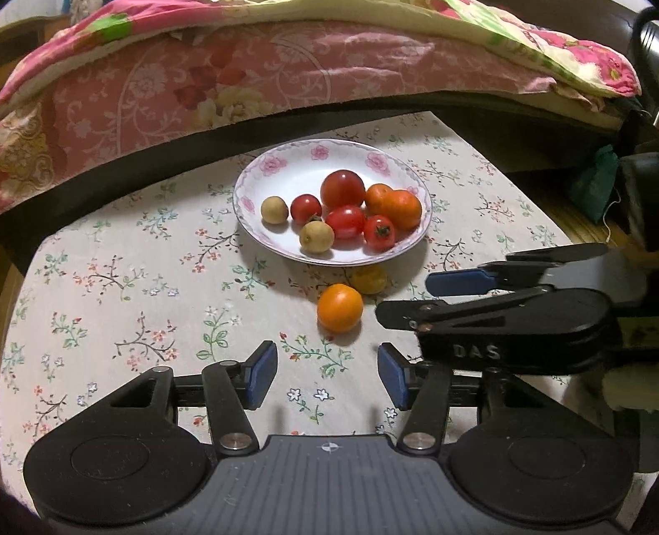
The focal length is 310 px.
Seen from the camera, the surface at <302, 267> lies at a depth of 26.3 cm.
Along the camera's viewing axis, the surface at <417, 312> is 17.1 cm out.
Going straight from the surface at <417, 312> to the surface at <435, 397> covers 9.5 cm.
